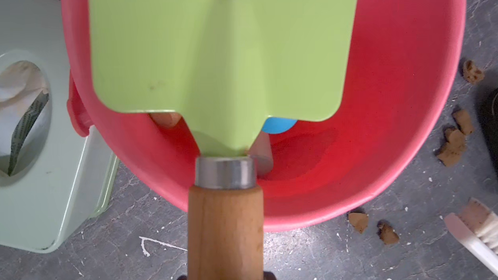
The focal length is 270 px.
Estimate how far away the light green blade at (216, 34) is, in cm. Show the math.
Physical size ≈ 6.9 cm
Endpoints: (91, 34), (350, 34)
Size in the image = 350 − 91 = 259 px
Depth = focal length × physical size ÷ size in the image = 270 × 6.9 ÷ 259 = 7.2 cm
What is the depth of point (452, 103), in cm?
36.1
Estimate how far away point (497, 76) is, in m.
0.37
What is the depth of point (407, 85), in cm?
16.4
